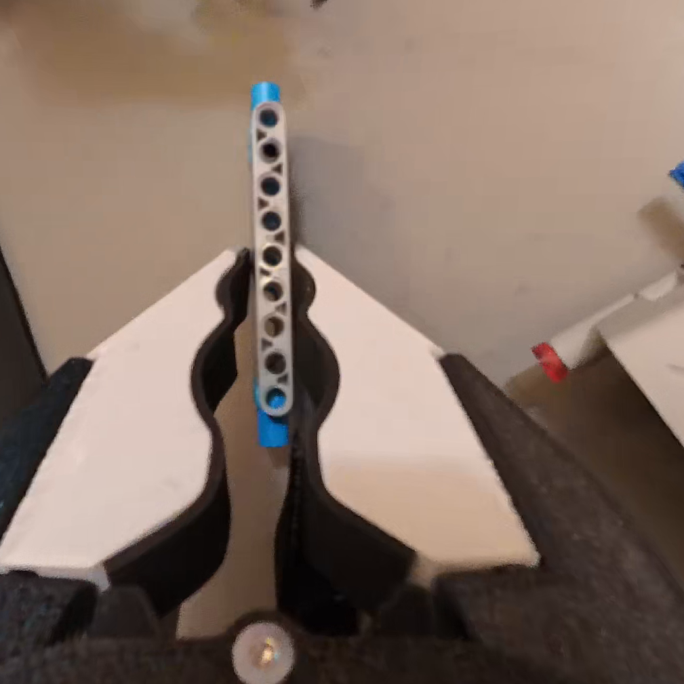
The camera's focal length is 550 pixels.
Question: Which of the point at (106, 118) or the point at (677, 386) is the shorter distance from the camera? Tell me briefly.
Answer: Should be the point at (677, 386).

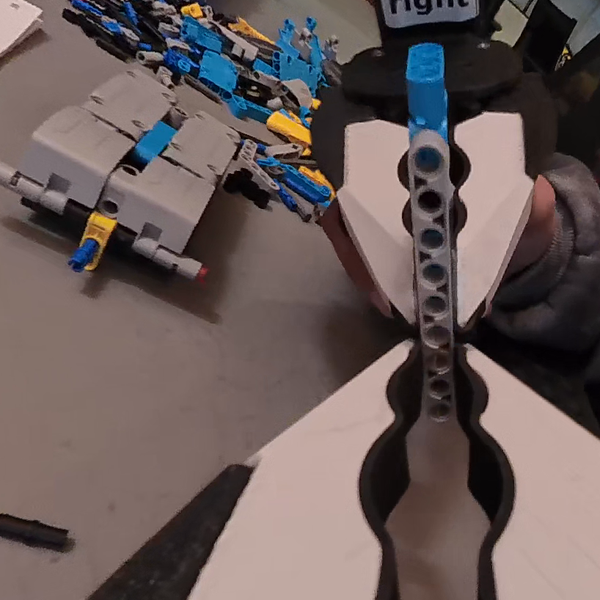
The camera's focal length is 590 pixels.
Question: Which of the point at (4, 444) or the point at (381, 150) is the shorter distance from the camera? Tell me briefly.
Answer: Should be the point at (4, 444).

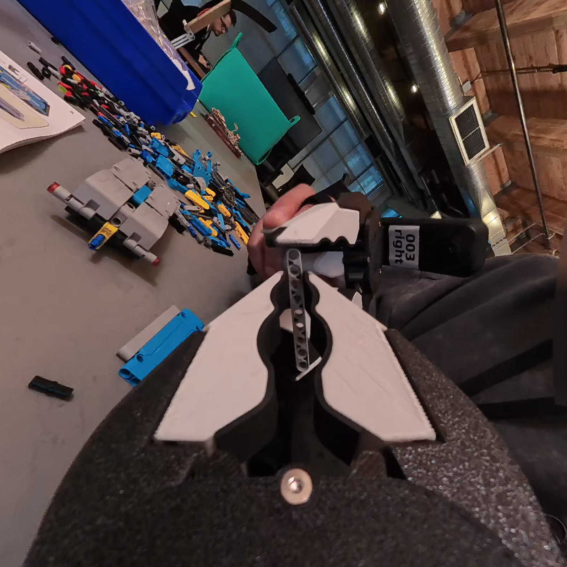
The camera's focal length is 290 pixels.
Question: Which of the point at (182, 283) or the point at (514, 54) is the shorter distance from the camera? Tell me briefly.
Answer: Should be the point at (182, 283).

